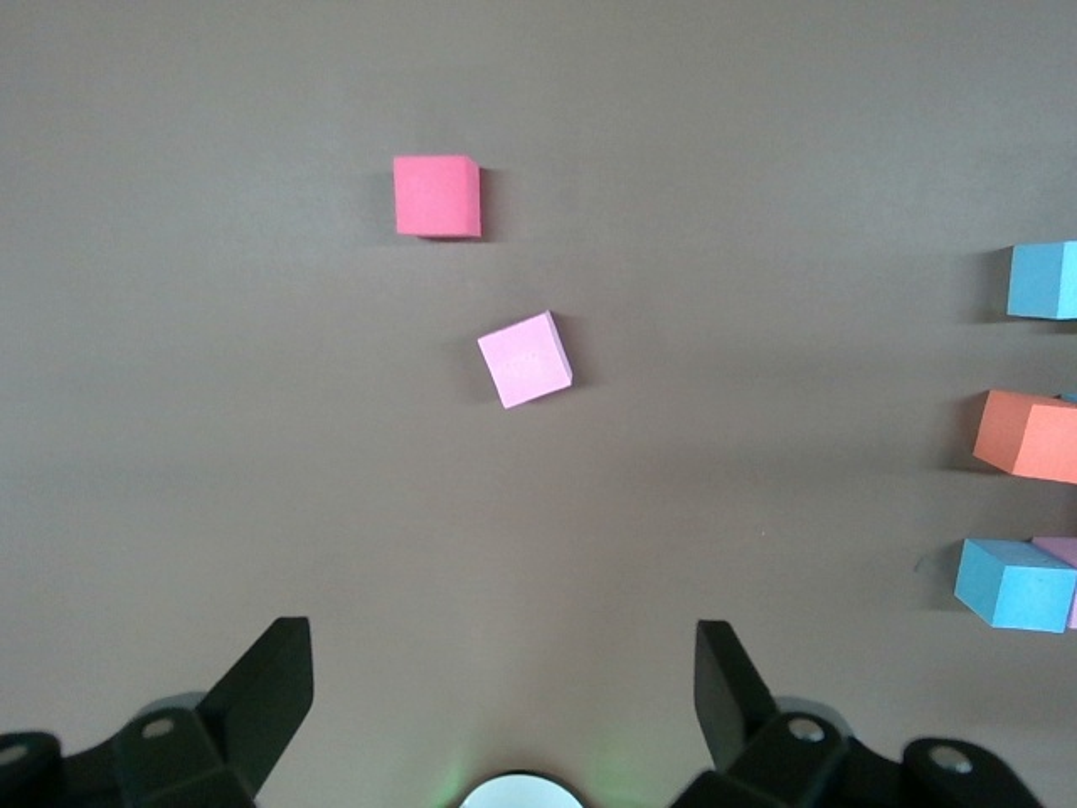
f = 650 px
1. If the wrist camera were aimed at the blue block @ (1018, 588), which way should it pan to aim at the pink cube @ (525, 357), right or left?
Left
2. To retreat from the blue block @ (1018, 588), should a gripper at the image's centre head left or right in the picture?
Left
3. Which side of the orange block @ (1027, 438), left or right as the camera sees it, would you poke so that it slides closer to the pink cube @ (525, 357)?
Right
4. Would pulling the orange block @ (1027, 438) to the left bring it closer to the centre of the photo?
Yes
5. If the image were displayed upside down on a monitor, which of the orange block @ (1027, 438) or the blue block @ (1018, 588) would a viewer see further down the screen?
The orange block
